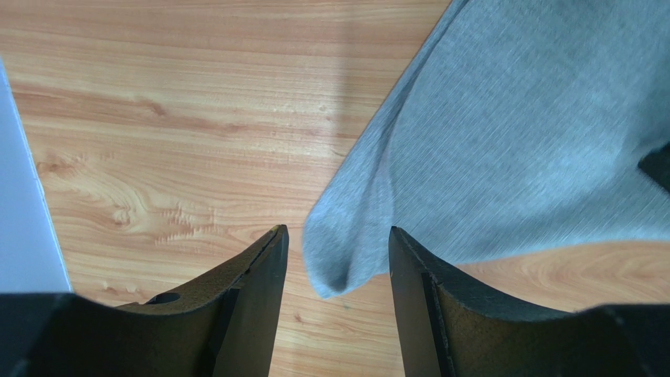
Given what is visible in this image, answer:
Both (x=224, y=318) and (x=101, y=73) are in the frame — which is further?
(x=101, y=73)

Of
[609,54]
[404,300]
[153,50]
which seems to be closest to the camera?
[404,300]

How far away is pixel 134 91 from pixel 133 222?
0.11m

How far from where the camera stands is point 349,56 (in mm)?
206

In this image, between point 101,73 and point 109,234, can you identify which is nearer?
point 101,73

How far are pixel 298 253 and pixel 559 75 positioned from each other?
0.684 feet

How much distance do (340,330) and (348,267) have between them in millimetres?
65

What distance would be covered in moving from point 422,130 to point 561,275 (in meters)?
0.15

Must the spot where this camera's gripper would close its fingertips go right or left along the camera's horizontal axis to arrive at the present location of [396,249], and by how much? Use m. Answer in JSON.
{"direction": "right", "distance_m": 0.022}

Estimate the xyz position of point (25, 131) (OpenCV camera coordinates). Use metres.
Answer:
(-0.241, -0.046, 0.258)

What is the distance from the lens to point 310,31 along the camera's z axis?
20.3 centimetres

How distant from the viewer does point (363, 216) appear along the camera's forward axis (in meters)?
0.25

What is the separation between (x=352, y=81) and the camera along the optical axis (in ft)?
0.69

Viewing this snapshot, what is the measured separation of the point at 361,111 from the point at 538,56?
0.346 feet

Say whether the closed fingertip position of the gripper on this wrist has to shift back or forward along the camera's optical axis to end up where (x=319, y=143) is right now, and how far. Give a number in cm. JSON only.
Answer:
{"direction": "forward", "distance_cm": 8.0}

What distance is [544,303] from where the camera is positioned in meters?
0.25

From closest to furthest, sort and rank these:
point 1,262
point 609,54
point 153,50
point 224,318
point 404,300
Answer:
point 224,318, point 404,300, point 609,54, point 153,50, point 1,262

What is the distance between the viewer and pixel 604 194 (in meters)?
0.21

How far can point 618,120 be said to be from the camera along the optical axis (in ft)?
0.65

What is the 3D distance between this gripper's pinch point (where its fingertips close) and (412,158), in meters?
0.10

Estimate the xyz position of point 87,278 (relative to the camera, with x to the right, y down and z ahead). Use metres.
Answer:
(-0.231, 0.080, 0.308)

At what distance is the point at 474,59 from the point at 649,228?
16.2 centimetres

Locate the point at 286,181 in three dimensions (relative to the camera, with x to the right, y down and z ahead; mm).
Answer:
(-38, -7, 243)

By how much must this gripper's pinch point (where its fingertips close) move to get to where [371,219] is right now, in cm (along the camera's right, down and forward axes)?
(2.4, 0.1, 9.6)

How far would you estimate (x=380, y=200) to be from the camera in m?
0.24

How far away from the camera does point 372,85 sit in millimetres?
210

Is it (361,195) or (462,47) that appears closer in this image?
(462,47)
